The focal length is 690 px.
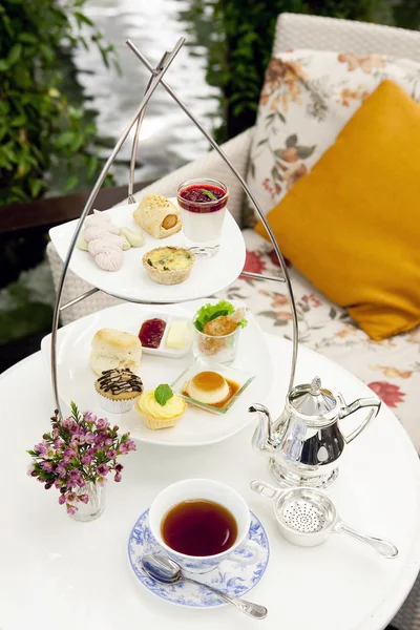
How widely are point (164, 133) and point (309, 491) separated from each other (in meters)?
3.04

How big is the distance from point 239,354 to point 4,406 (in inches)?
18.0

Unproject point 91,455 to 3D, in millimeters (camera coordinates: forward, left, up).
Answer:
(953, 164, -195)

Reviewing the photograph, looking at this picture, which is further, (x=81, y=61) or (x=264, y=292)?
(x=81, y=61)

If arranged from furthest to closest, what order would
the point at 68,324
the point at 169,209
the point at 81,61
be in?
1. the point at 81,61
2. the point at 68,324
3. the point at 169,209

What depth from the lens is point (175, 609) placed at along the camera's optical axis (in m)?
0.94

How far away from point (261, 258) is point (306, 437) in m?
0.94

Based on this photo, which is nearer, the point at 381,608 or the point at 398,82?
the point at 381,608

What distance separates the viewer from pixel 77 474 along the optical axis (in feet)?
3.09

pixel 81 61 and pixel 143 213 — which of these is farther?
pixel 81 61

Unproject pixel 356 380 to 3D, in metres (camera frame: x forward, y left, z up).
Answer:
(1.37, -0.29, -0.13)

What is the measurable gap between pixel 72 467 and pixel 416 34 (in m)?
1.56

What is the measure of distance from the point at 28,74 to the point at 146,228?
1555mm

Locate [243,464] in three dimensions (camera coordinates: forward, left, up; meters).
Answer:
(1.18, -0.06, -0.26)

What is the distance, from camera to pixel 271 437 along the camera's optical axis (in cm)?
110

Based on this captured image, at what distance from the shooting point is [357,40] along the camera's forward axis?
196cm

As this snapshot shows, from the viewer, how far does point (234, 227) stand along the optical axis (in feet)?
3.76

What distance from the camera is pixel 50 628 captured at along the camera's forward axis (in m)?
0.91

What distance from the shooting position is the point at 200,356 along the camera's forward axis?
1.32 m

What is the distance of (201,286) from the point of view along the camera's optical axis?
1.00 metres

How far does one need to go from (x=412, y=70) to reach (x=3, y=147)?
4.50 ft

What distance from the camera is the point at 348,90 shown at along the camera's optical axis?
1834 millimetres

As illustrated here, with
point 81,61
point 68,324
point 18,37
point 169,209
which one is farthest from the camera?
point 81,61
